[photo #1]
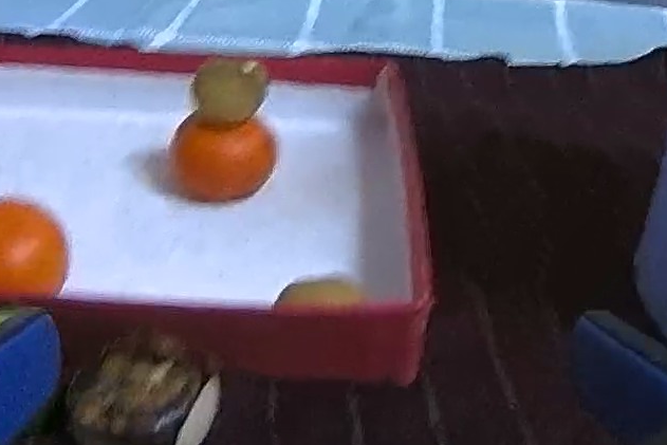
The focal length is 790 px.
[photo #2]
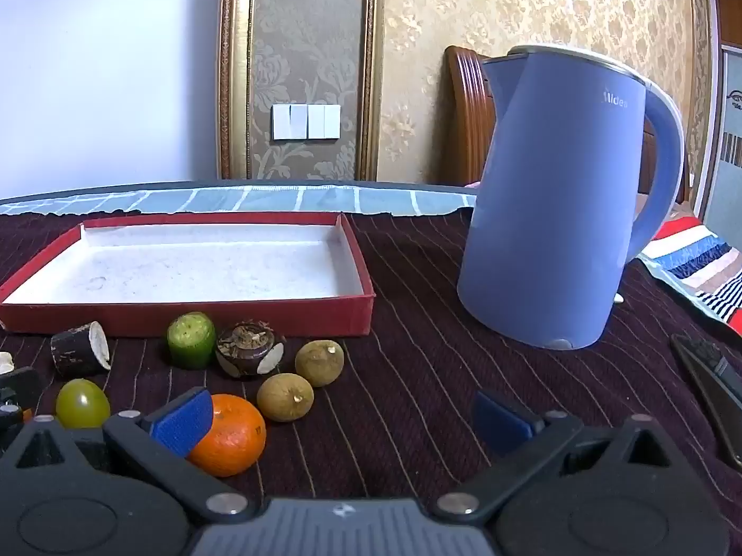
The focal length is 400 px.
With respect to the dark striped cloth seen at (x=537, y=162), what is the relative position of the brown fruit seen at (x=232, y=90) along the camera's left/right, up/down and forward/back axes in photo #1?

left by 13.9 centimetres / up by 3.2 centimetres / back by 6.0 centimetres

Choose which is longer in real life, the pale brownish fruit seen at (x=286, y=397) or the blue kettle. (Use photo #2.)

the blue kettle

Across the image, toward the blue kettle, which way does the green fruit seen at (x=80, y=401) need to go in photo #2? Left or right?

right

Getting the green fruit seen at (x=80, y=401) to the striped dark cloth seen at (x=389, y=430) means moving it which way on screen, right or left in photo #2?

right

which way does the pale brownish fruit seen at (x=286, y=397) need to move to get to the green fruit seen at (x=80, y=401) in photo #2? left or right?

left

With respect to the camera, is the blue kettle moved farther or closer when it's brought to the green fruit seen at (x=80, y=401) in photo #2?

closer

